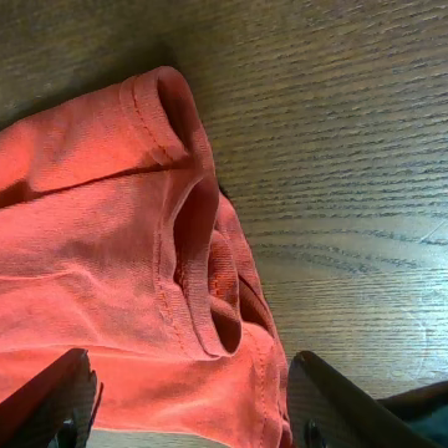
Question: How far does the cloth at pixel x=56, y=243 sit to either side of the jaws in m?
Answer: 0.054 to the left

Question: find the forward offset of the cloth at pixel x=56, y=243 from the fingertips along the approach axis
Give it in m. Just the number.
Answer: 0.073

